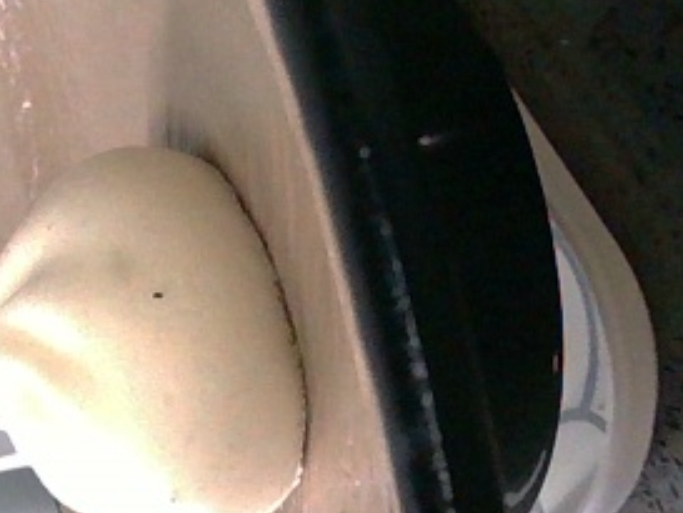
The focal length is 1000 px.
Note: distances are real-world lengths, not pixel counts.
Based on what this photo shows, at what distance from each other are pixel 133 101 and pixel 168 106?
0.02 metres

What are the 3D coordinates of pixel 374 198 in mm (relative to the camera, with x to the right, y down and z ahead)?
(2, -3, 56)

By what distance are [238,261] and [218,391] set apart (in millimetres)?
18

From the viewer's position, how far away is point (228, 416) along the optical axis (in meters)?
0.13

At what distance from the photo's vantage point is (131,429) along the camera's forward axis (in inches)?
5.17

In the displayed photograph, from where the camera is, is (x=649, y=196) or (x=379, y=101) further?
(x=649, y=196)

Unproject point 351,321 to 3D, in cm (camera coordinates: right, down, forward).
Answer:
(0.1, 0.4, 5.8)

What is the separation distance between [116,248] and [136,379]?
0.061 ft

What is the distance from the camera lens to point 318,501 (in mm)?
143

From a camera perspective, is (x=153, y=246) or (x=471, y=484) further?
(x=153, y=246)

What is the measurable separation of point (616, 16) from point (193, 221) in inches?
3.21

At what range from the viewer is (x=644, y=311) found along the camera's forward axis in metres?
0.16

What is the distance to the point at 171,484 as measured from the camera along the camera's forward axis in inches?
5.22

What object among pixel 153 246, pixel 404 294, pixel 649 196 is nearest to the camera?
pixel 404 294

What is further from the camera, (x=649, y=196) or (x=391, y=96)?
(x=649, y=196)

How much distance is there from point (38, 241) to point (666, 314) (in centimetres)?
10.0

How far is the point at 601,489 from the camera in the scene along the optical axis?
0.17 metres

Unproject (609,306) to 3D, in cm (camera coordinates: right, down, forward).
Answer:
(4.3, 0.8, 16.2)

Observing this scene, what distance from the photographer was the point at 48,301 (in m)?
0.14

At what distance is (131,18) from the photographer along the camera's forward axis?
0.17 m

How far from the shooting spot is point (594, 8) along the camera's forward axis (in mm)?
176

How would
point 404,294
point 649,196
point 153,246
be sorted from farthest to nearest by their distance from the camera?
point 649,196
point 153,246
point 404,294
